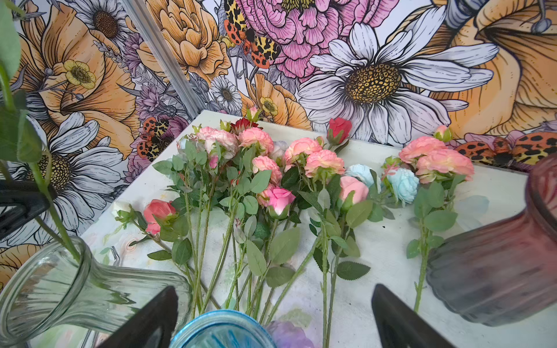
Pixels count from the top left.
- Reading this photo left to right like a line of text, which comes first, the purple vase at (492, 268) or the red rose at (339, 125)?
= the red rose
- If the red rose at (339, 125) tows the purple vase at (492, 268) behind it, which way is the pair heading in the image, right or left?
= left
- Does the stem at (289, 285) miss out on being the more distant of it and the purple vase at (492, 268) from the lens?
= no
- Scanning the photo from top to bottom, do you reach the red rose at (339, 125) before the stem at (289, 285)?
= yes
